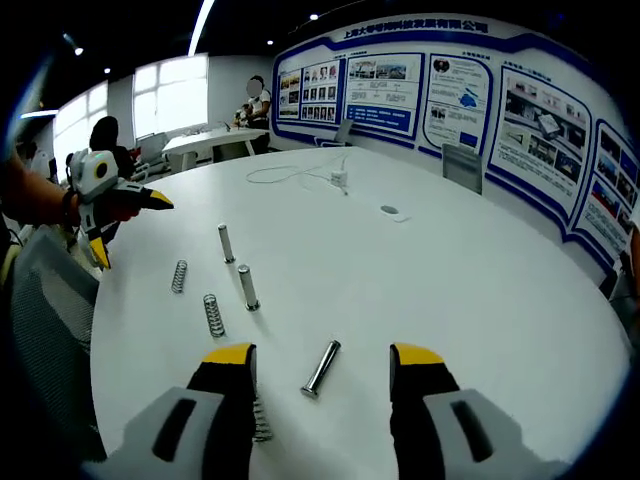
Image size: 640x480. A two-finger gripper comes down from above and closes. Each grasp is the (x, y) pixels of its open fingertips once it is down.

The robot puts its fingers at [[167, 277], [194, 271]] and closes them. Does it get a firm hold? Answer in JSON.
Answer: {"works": true}

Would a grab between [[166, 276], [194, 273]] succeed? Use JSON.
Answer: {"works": true}

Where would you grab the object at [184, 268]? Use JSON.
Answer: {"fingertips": [[169, 276], [191, 275]]}

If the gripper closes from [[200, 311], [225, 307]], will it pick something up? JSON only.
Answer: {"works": true}

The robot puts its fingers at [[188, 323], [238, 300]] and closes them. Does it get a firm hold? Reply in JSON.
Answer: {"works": false, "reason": "blocked"}

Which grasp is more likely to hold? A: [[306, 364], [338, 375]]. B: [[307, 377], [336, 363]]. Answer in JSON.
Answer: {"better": "A", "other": "too_narrow"}

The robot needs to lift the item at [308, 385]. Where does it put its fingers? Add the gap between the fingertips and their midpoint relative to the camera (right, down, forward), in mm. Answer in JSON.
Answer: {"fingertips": [[307, 361], [339, 375]], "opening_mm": 32, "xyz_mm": [0, 110, 168]}

